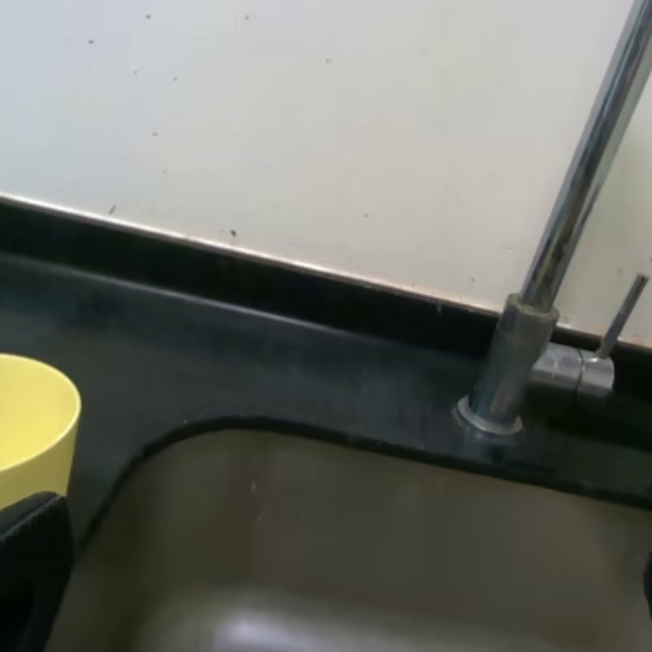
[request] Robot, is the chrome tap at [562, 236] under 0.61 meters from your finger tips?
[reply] Yes.
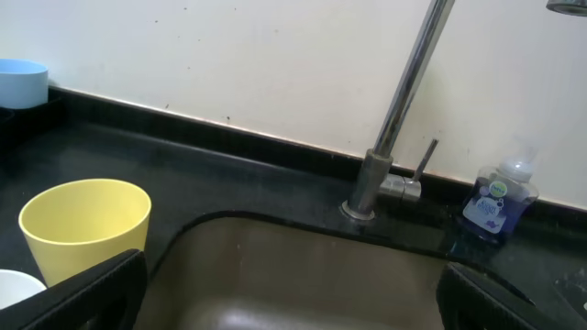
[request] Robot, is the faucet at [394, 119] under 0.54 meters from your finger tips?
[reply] Yes.
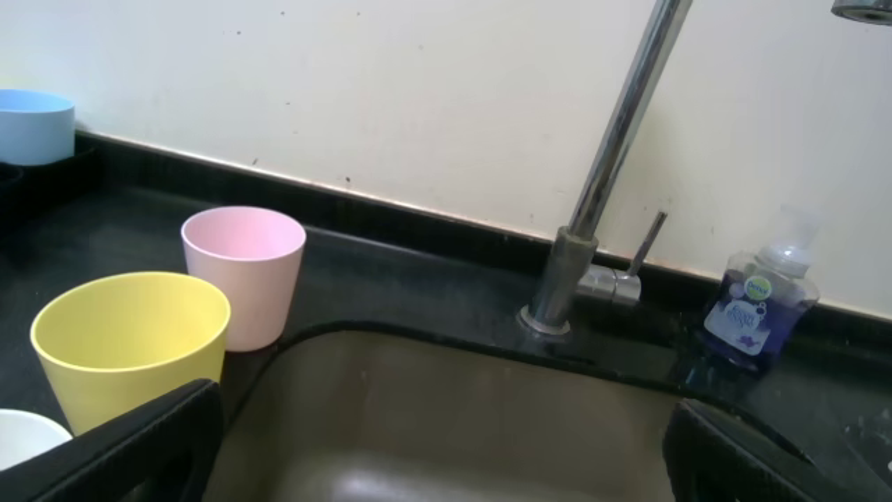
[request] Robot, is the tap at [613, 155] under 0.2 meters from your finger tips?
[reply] No.
